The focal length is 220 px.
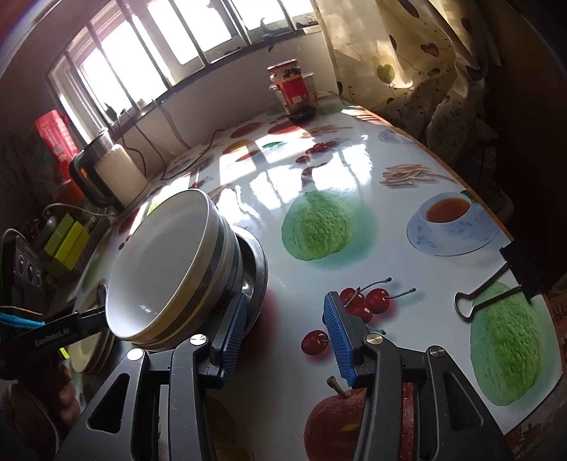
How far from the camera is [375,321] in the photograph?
128mm

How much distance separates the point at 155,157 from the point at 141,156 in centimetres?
5.9

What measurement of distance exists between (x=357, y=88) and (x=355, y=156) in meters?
0.349

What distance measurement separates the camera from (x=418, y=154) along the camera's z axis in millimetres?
209

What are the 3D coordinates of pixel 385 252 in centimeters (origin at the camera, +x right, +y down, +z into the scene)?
(8.0, 0.9, 15.6)

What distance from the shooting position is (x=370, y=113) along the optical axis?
333 mm

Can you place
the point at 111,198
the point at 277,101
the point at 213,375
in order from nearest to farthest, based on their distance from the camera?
the point at 213,375
the point at 111,198
the point at 277,101

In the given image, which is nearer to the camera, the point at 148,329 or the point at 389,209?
the point at 148,329

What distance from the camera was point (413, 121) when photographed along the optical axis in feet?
1.247

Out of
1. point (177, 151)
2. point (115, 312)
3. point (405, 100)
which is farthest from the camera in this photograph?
point (177, 151)

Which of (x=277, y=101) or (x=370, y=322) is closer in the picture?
(x=370, y=322)

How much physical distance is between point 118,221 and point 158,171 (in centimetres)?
22.7

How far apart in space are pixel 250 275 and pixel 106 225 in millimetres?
691

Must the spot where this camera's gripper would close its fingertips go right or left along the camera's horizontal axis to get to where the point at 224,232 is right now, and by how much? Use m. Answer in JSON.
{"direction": "left", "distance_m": 0.033}

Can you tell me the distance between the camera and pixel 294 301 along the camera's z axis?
161 mm

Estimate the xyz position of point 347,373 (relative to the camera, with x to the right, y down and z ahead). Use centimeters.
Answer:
(2.4, 4.9, 6.8)

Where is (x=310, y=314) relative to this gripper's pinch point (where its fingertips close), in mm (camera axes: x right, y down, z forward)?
(19, 17, 20)

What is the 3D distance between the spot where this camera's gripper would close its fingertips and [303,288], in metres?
0.040

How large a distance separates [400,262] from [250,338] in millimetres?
127

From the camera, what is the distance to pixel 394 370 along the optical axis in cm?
5.6

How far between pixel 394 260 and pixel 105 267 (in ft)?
1.674

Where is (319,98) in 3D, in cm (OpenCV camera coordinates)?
(9.6, -38.1, 48.9)

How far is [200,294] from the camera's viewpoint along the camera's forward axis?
9.4cm

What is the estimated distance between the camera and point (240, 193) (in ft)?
0.964

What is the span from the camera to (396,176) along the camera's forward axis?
201 mm

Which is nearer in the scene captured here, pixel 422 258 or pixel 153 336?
pixel 153 336

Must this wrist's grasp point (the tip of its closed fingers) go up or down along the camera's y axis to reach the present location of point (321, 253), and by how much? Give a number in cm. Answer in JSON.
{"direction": "up", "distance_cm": 2.6}
